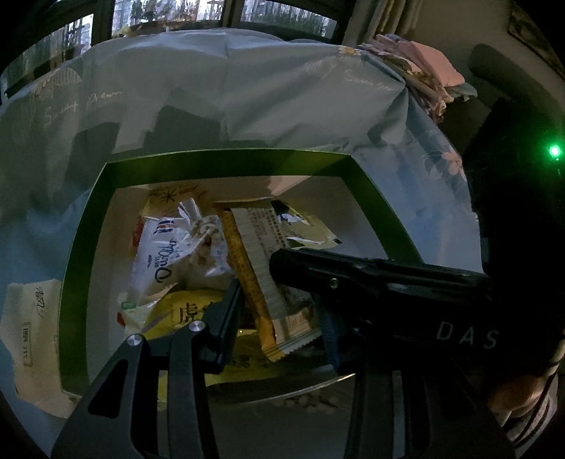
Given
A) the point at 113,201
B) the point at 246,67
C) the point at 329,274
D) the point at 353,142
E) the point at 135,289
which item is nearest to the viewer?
the point at 329,274

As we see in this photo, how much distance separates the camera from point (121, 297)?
0.14 metres

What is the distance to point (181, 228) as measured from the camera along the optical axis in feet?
0.45

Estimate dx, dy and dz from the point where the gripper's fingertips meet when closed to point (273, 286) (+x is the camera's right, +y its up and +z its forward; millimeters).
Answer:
(-5, 7, -24)

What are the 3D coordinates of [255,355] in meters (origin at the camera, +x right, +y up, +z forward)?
(-0.017, -0.074, 0.113)

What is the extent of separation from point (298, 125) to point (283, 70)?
0.363 feet

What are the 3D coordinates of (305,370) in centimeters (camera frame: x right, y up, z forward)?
(1.4, -8.8, 11.5)

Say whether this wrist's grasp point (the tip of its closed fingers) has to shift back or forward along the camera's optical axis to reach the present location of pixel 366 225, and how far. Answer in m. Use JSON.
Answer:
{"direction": "forward", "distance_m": 0.086}

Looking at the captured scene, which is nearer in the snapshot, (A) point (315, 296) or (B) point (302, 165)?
(A) point (315, 296)

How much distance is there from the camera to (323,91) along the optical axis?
0.35 meters

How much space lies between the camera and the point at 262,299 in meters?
0.10

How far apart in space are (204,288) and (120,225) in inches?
4.94

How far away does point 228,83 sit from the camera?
0.908 feet

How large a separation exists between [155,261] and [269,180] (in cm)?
15.1

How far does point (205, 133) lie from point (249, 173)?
0.482ft

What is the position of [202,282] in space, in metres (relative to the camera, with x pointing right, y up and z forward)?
(-0.048, -0.030, 0.118)

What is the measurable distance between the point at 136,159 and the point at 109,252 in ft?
0.29

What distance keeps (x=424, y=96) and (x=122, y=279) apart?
0.76 metres

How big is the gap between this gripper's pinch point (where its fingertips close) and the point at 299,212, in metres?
0.10

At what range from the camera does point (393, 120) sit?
0.44 metres

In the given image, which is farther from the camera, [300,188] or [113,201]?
[300,188]

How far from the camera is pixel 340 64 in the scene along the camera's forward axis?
344 mm

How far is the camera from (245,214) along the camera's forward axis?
12.2 cm

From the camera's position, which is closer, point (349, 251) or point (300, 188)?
point (349, 251)

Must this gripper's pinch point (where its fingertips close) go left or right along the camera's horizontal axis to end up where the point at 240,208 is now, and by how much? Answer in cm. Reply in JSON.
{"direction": "left", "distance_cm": 2.5}

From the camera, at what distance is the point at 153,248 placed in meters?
0.12

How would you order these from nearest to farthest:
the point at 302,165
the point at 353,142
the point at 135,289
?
the point at 135,289
the point at 302,165
the point at 353,142
